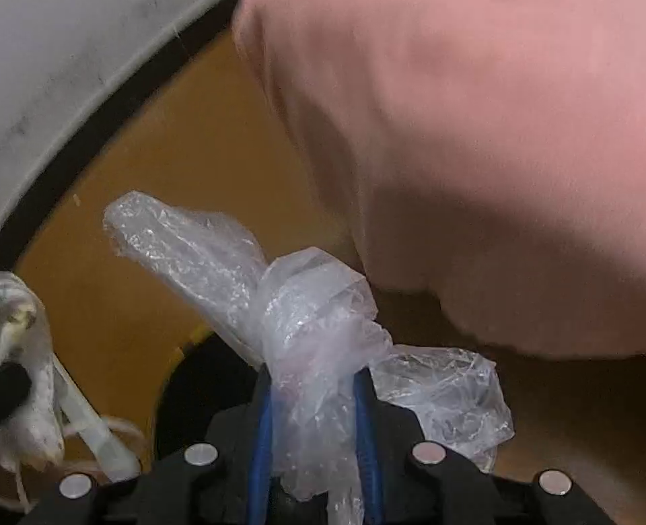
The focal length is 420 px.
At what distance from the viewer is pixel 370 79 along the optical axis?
0.25m

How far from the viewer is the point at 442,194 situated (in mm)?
243

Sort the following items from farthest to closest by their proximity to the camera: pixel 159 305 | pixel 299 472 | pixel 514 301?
pixel 159 305 → pixel 514 301 → pixel 299 472

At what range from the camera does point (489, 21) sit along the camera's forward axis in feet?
0.75

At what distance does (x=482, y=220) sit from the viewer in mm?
235

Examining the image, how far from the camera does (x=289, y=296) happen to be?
11.6cm

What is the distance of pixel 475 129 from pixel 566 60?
0.289 ft

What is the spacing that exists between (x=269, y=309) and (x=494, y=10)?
25.9 centimetres

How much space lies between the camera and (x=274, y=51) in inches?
12.35

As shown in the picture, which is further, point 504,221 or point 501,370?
point 501,370

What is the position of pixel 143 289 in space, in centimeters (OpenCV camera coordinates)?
(-30.6, 4.5, 66.1)

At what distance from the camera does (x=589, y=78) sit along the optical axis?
20.1 centimetres

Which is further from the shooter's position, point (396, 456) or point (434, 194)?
point (434, 194)

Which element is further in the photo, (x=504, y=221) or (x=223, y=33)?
(x=223, y=33)

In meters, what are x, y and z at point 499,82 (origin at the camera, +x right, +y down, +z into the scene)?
(0.104, -0.107, 0.212)

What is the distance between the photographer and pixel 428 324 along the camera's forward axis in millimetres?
575

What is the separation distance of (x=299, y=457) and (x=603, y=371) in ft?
1.95

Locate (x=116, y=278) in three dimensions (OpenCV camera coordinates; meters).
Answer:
(-0.370, 0.026, 0.679)

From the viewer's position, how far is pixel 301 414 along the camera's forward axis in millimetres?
104

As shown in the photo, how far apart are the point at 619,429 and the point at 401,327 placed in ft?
1.27

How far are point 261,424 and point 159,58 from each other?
91.8cm

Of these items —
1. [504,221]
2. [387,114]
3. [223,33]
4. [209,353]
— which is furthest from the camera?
[223,33]

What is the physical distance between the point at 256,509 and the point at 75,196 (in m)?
0.90
